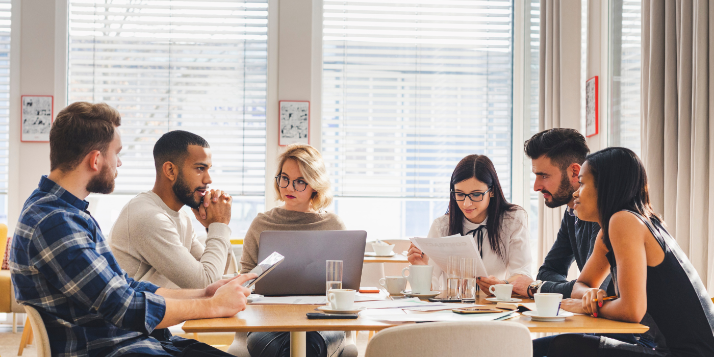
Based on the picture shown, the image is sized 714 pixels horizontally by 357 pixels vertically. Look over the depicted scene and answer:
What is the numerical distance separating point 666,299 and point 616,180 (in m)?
0.32

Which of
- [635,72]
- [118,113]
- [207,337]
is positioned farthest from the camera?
[207,337]

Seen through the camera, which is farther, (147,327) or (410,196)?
(410,196)

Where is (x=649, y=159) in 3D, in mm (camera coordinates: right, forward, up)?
(1437, 2633, 94)

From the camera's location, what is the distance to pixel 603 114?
3.51 m

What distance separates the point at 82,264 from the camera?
3.87 ft

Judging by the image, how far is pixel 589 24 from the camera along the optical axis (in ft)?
11.9

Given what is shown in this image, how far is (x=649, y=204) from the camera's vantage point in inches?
58.3

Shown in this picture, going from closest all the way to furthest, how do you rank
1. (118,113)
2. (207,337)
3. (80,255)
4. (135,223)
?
(80,255) → (118,113) → (135,223) → (207,337)

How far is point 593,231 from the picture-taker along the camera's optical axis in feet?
5.94

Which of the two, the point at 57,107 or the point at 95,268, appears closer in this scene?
the point at 95,268

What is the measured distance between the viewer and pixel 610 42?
3426 mm

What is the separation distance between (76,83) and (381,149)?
2595 mm

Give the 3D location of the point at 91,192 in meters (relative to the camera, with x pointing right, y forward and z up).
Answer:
(-0.67, 1.35, -0.04)

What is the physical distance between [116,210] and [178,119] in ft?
2.97

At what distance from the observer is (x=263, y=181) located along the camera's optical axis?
4.54m

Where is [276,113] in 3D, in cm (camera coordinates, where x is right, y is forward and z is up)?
(-67, 448, 54)

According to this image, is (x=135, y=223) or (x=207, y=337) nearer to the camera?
(x=135, y=223)

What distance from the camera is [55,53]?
14.2ft

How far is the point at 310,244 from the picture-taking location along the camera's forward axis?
167cm

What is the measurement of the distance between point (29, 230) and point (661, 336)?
1538 mm

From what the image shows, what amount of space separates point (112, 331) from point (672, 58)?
2.63 metres

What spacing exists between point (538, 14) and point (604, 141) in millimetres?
1485
